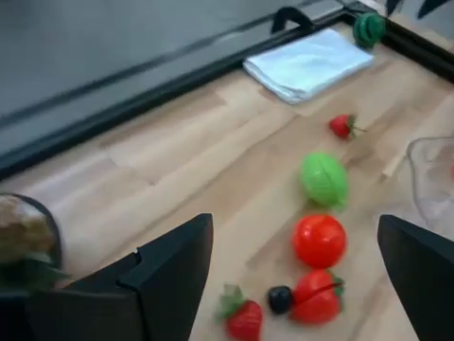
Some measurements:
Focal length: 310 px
Relative to the gripper's fingertips, the more distant of the red tomato at (320, 235) and the green ball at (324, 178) is the green ball.
the depth move for the white cloth at (297, 69) to reach the green ball, relative to the camera, is closer
To reach the horizontal middle of the picture, the white cloth at (297, 69) must slide left.
The vertical direction in the picture that takes the white cloth at (297, 69) to the red tomato at (320, 235) is down.
